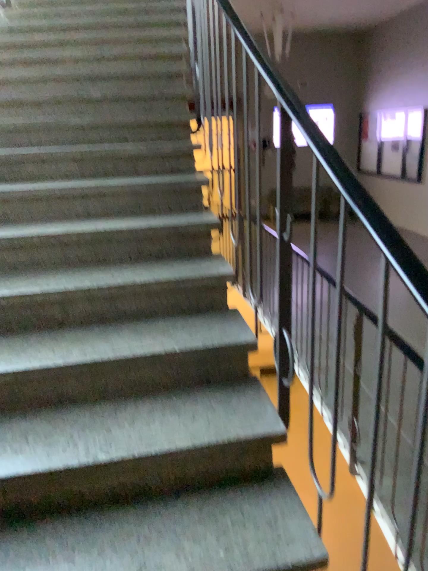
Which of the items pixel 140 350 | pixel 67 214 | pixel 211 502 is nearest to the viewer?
pixel 211 502

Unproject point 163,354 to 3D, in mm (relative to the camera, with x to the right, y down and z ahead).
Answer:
(-172, 258, 1615)

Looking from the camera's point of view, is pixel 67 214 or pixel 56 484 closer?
pixel 56 484

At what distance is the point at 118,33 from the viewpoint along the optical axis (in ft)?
13.0

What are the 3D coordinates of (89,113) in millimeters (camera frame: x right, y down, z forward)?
(-761, -1016, 2900)

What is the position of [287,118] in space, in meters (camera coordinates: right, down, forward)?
(0.20, -0.43, 1.27)

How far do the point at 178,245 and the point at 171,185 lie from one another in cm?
47

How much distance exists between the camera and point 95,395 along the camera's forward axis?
1582 mm

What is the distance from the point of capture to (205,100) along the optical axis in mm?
2047

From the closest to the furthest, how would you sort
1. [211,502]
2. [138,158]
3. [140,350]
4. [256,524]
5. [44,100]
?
[256,524], [211,502], [140,350], [138,158], [44,100]

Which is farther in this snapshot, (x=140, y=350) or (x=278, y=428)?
(x=140, y=350)

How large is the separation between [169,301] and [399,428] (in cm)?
112

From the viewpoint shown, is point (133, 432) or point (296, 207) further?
point (133, 432)

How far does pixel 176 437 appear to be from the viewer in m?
1.39

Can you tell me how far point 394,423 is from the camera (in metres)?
2.07

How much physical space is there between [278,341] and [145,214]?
1.23m

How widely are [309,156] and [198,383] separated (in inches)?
34.7

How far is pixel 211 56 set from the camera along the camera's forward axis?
1974 mm

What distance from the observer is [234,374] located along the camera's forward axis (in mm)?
1671

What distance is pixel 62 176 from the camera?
2482mm

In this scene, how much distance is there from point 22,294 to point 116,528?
2.91 ft

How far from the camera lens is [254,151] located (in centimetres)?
153

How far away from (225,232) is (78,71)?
2.11m
